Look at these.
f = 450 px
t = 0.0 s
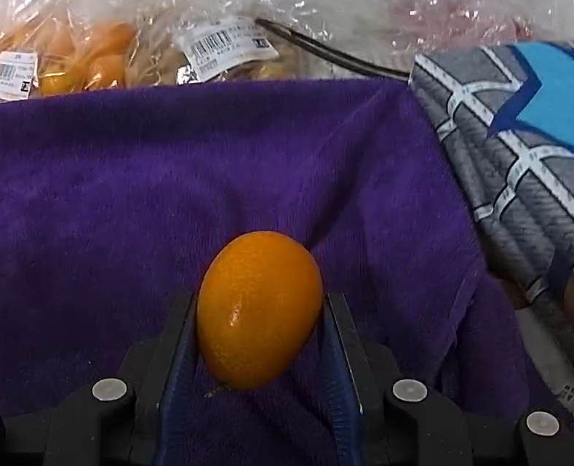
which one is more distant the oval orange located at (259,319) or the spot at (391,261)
the spot at (391,261)
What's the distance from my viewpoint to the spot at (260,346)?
~10.0 centimeters
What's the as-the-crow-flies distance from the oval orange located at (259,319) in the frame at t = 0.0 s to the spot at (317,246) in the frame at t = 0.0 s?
~8.1 centimeters
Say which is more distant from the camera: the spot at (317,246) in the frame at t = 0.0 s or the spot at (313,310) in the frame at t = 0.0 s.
the spot at (317,246) in the frame at t = 0.0 s
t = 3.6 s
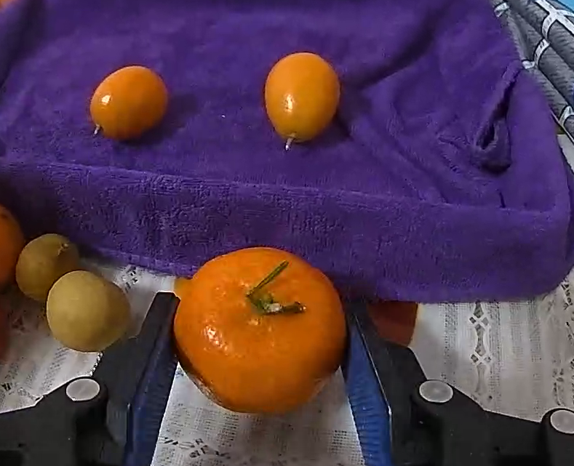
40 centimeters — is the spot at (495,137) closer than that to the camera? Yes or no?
yes
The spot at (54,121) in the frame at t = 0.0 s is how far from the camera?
~21.6 centimeters
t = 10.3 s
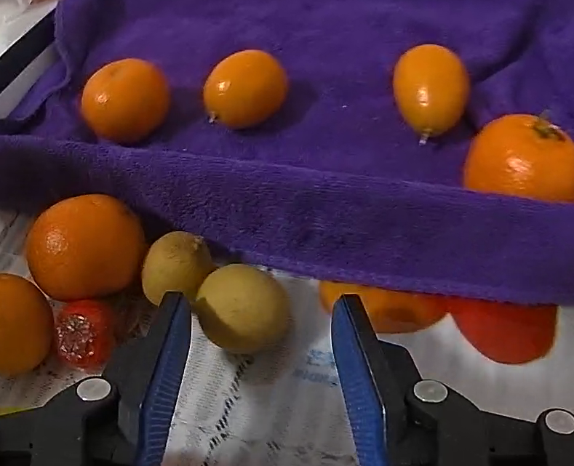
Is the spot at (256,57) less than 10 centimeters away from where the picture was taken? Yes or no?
no
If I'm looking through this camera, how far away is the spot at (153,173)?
~13.7 centimeters
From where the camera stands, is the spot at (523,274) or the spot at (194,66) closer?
the spot at (523,274)
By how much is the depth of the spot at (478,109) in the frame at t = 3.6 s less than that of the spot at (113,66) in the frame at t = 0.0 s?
9.2 centimeters
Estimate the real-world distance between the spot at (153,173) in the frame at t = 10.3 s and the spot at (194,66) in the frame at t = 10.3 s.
~11.3 centimeters
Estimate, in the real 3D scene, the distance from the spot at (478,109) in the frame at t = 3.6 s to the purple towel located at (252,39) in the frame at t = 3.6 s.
~14.0 centimeters
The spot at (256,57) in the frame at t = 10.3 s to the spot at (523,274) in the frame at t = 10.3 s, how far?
~13.2 centimeters
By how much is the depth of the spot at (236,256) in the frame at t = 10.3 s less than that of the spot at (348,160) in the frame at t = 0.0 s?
4.0 centimeters
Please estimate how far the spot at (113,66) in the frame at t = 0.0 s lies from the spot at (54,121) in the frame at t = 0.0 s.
~6.9 centimeters
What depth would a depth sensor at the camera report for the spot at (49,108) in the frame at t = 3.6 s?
~21.8 centimeters
